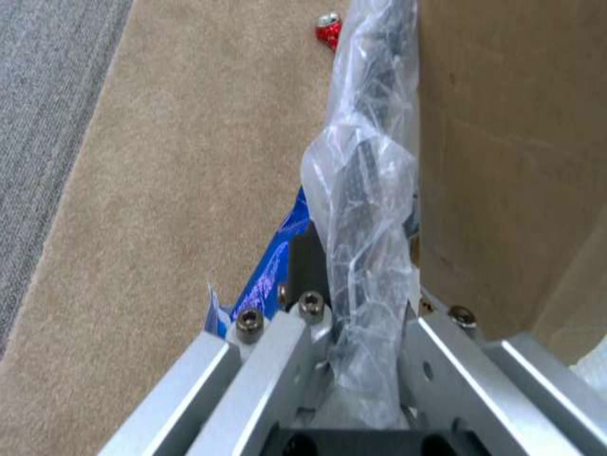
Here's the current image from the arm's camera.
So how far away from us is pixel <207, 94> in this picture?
About 52.8 cm

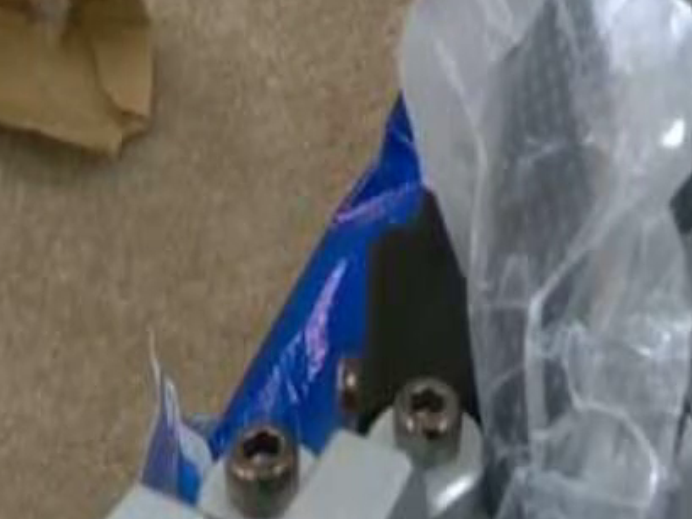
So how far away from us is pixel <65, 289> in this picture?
About 40.3 cm

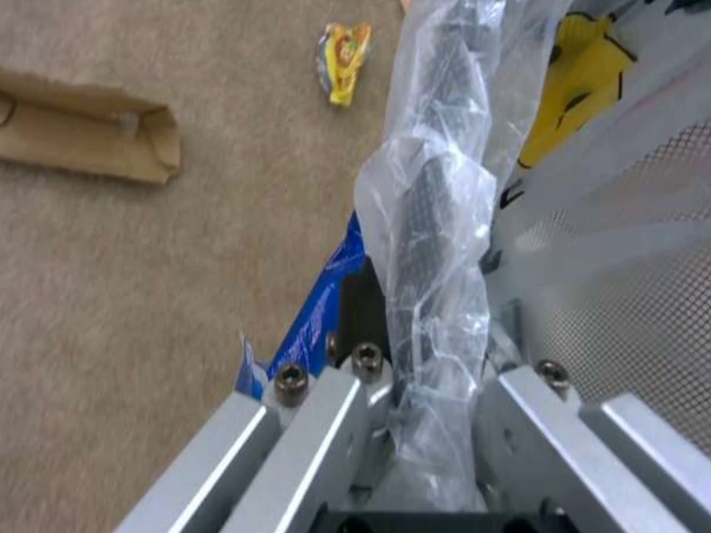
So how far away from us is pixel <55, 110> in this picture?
About 40.5 cm

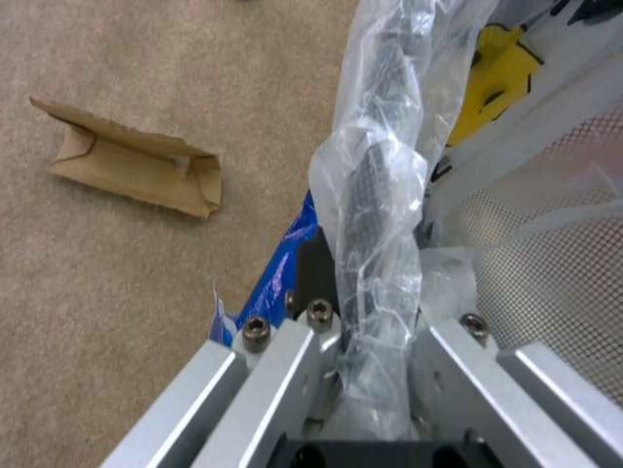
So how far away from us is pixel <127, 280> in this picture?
About 37.4 cm

